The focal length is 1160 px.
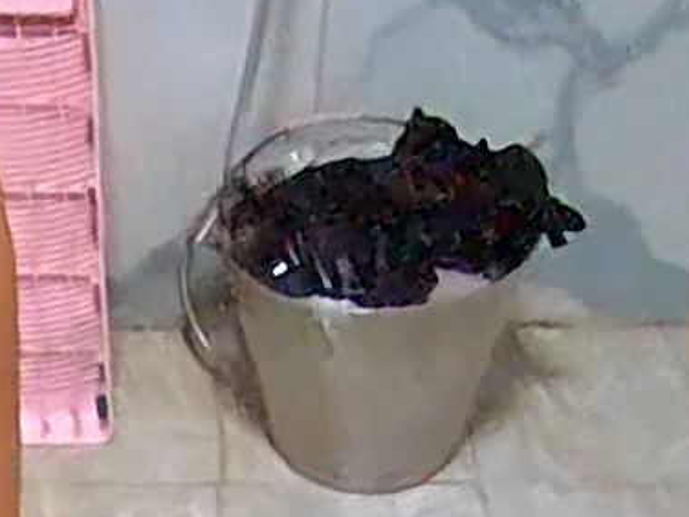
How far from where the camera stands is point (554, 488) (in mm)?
1358

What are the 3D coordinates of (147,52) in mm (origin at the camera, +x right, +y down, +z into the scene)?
(-203, -210, 1220)

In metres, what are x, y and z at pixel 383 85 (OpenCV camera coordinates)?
(0.042, -0.185, 1.291)

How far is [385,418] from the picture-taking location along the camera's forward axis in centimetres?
129.8

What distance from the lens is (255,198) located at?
1235 mm

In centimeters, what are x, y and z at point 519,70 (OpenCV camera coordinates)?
(18.9, -20.0, 129.7)

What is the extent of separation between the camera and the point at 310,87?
1269 mm

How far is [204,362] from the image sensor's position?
4.618ft

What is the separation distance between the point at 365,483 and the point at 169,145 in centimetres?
42.9

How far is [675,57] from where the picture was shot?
137.8 cm

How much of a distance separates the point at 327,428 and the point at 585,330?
37.9 centimetres

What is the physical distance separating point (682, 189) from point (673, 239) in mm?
61

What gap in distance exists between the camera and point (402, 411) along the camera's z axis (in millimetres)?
1300

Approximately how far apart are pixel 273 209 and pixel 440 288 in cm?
19.5

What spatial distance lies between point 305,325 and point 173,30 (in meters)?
0.33

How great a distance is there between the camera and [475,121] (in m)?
1.31

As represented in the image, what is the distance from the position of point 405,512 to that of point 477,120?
0.44m

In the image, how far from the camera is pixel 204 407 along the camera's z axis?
136.7 cm
